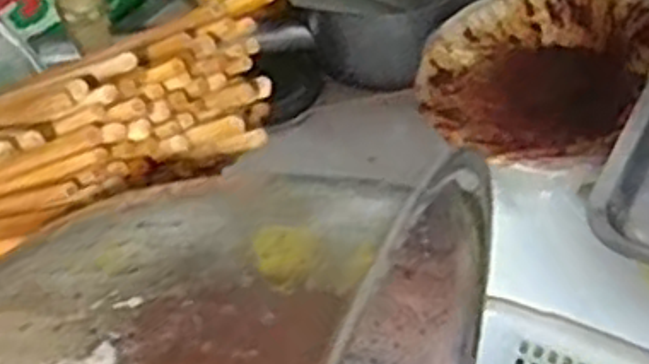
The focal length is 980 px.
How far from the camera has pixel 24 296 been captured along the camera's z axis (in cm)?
23.4

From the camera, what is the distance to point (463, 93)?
683 mm

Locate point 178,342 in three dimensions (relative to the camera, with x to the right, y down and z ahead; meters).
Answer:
(-0.029, 0.033, 0.208)

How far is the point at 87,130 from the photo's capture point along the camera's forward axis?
33.6cm

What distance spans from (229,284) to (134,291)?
0.81 inches

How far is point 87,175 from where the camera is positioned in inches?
12.84

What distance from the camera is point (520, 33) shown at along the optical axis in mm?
742

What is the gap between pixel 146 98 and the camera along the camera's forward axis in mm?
343

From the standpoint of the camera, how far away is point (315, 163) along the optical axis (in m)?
0.728

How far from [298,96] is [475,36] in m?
0.190

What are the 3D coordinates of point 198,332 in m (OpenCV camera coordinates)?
(-0.025, 0.031, 0.209)

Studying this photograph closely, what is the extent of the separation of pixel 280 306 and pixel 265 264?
0.015 metres

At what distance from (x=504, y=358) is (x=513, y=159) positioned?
0.427 ft

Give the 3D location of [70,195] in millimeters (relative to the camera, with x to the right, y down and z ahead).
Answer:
(-77, 4, 322)

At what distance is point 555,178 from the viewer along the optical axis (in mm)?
614

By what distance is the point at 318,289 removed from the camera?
21.5 cm

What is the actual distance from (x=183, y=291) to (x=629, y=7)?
1.925 ft
